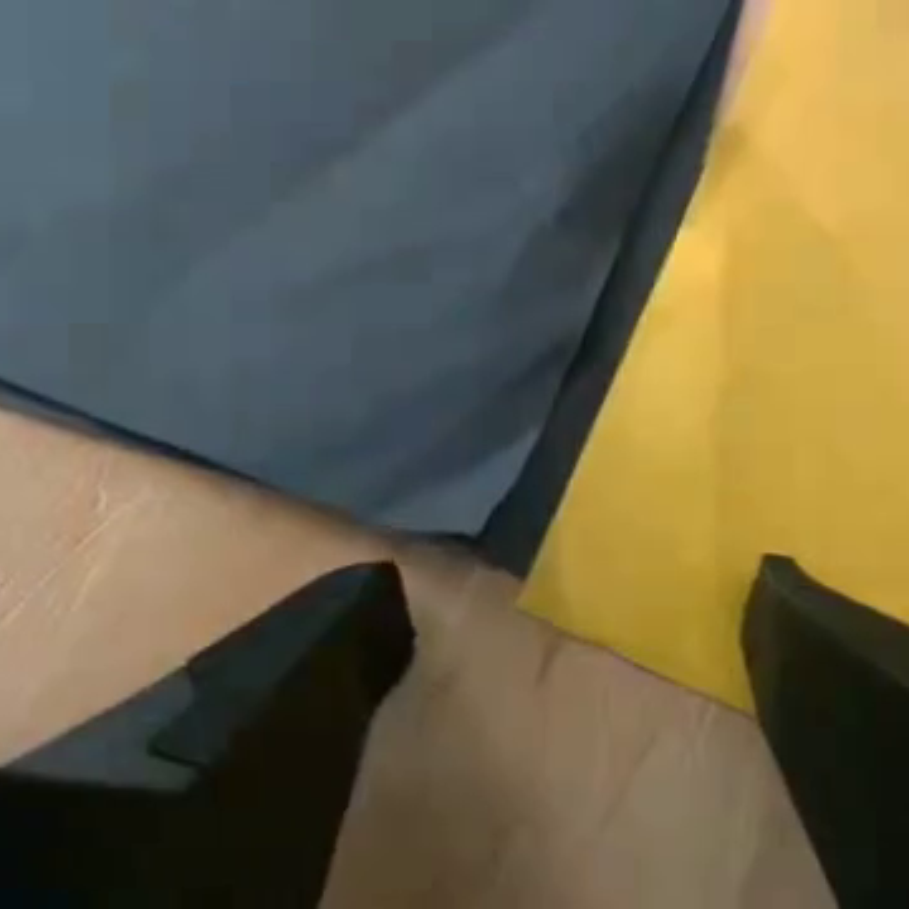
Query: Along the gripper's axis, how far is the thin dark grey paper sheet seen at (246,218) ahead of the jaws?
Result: 0.025 meters
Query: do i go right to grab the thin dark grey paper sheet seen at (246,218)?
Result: no
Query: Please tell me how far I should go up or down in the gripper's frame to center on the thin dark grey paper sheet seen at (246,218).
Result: 0.048 meters up
